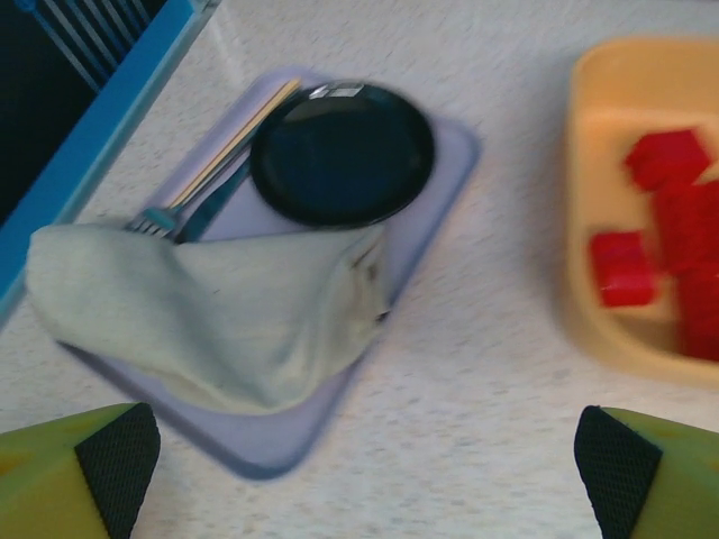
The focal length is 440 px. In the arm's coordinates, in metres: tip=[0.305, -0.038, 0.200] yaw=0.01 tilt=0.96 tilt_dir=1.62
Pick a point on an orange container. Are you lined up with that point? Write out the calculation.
Orange container: pixel (637, 87)
Where the gripper would land if it went straight down: (382, 473)
Error right in the image ≈ 0.206 m
Error up in the image ≈ 0.275 m
Image right, in the arm's axes = (cos(yaw), sin(yaw)) = (cos(0.01), sin(0.01)) = (1.000, 0.010)
Image up, in the arm's axes = (-sin(yaw), cos(yaw)) = (-0.010, 1.000)
Move = error right × image right + error up × image up = 0.206 × (1.000, 0.010) + 0.275 × (-0.010, 1.000) = (0.203, 0.277) m
Goal = tip + move = (0.305, -0.038) + (0.203, 0.277) = (0.508, 0.239) m
Length of the move = √(0.203² + 0.277²) = 0.343 m
Lined up (within 0.02 m)? 0.343 ≥ 0.02, so no
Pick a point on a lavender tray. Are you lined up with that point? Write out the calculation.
Lavender tray: pixel (261, 448)
Where the gripper would land if it went straight down: (382, 473)
Error right in the image ≈ -0.074 m
Error up in the image ≈ 0.014 m
Image right, in the arm's axes = (cos(yaw), sin(yaw)) = (cos(0.01), sin(0.01)) = (1.000, 0.010)
Image up, in the arm's axes = (-sin(yaw), cos(yaw)) = (-0.010, 1.000)
Move = error right × image right + error up × image up = -0.074 × (1.000, 0.010) + 0.014 × (-0.010, 1.000) = (-0.074, 0.013) m
Goal = tip + move = (0.305, -0.038) + (-0.074, 0.013) = (0.231, -0.025) m
Length of the move = √((-0.074)² + 0.013²) = 0.075 m
Lined up (within 0.02 m)? 0.075 ≥ 0.02, so no
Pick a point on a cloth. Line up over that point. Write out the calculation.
Cloth: pixel (243, 325)
Where the gripper would land if it went straight down: (382, 473)
Error right in the image ≈ -0.089 m
Error up in the image ≈ 0.087 m
Image right, in the arm's axes = (cos(yaw), sin(yaw)) = (cos(0.01), sin(0.01)) = (1.000, 0.010)
Image up, in the arm's axes = (-sin(yaw), cos(yaw)) = (-0.010, 1.000)
Move = error right × image right + error up × image up = -0.089 × (1.000, 0.010) + 0.087 × (-0.010, 1.000) = (-0.090, 0.086) m
Goal = tip + move = (0.305, -0.038) + (-0.090, 0.086) = (0.215, 0.048) m
Length of the move = √((-0.090)² + 0.086²) = 0.124 m
Already lined up (within 0.02 m)? 0.124 ≥ 0.02, so no
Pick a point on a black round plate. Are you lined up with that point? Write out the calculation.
Black round plate: pixel (343, 154)
Where the gripper would land if it went straight down: (382, 473)
Error right in the image ≈ -0.028 m
Error up in the image ≈ 0.233 m
Image right, in the arm's axes = (cos(yaw), sin(yaw)) = (cos(0.01), sin(0.01)) = (1.000, 0.010)
Image up, in the arm's axes = (-sin(yaw), cos(yaw)) = (-0.010, 1.000)
Move = error right × image right + error up × image up = -0.028 × (1.000, 0.010) + 0.233 × (-0.010, 1.000) = (-0.030, 0.233) m
Goal = tip + move = (0.305, -0.038) + (-0.030, 0.233) = (0.275, 0.195) m
Length of the move = √((-0.030)² + 0.233²) = 0.235 m
Lined up (within 0.02 m)? 0.235 ≥ 0.02, so no
